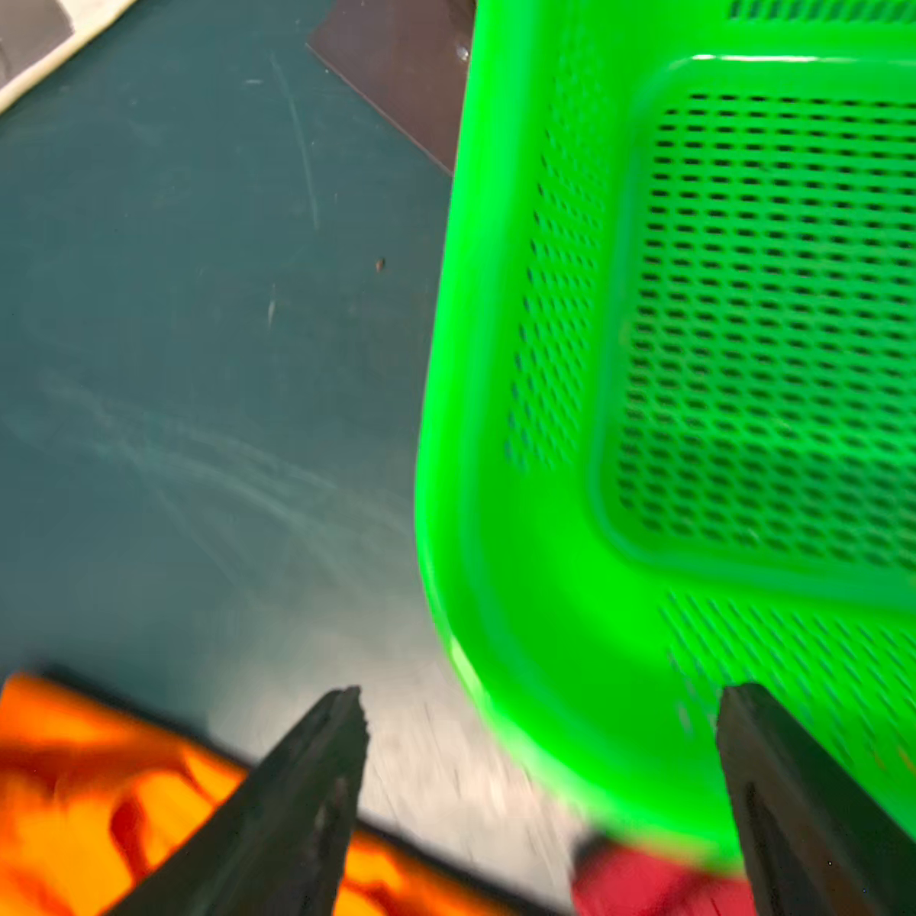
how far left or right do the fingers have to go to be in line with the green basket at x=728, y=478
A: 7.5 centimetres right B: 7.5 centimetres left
A
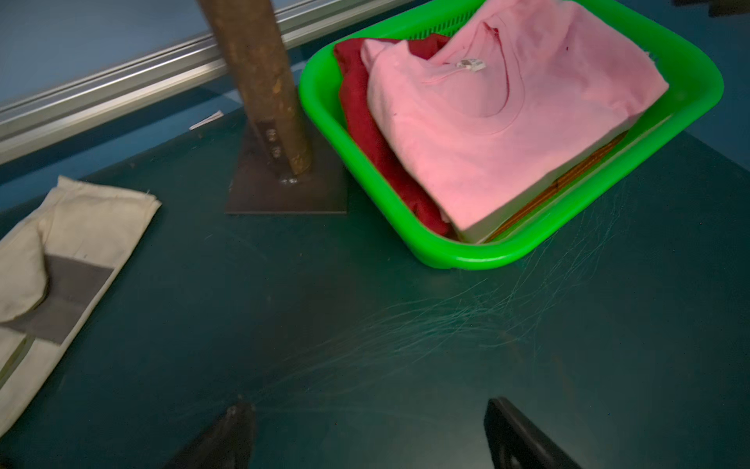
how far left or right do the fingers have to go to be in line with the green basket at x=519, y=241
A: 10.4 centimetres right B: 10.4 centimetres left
A
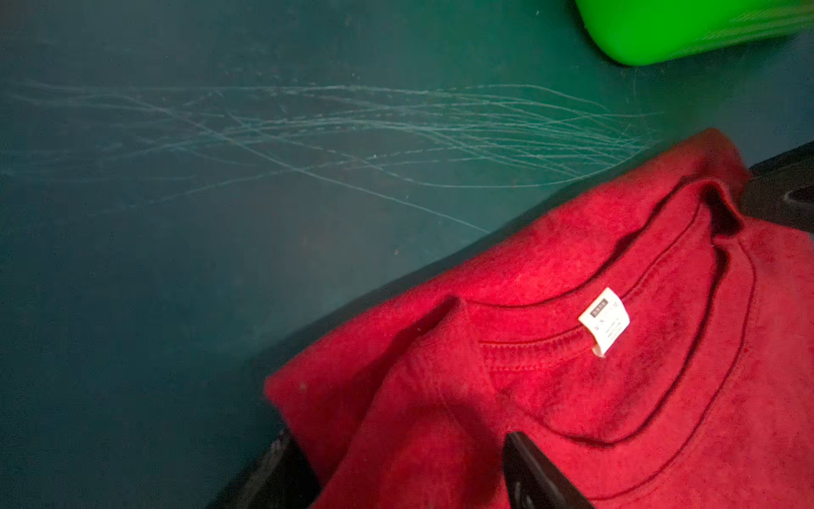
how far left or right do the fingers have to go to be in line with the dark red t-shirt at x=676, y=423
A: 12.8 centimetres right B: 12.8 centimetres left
A
